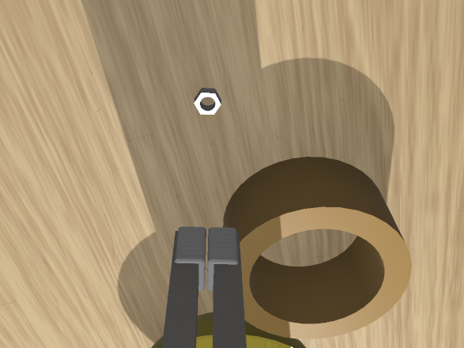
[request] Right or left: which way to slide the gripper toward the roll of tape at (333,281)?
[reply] right
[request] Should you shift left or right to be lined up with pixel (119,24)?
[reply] left
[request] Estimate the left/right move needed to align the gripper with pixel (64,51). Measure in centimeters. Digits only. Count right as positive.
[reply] -7.6
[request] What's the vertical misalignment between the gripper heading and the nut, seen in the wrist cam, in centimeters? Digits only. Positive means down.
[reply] -0.3
